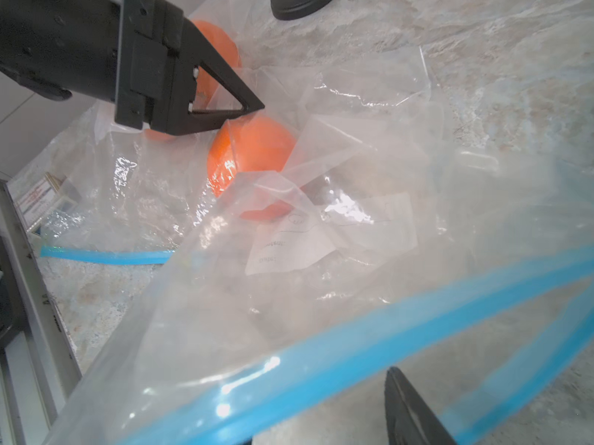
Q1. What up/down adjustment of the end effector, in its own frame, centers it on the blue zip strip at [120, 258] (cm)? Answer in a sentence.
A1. For the arm to point straight at the blue zip strip at [120, 258], its up/down shift in gripper coordinates is 5.7 cm down.

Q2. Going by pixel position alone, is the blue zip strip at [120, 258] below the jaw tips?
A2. No.

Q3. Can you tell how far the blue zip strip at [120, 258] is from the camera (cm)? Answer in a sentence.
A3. The blue zip strip at [120, 258] has a depth from the camera of 26.7 cm.

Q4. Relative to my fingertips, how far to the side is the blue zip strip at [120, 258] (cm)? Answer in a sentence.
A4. The side offset from the fingertips to the blue zip strip at [120, 258] works out to 21.8 cm to the left.

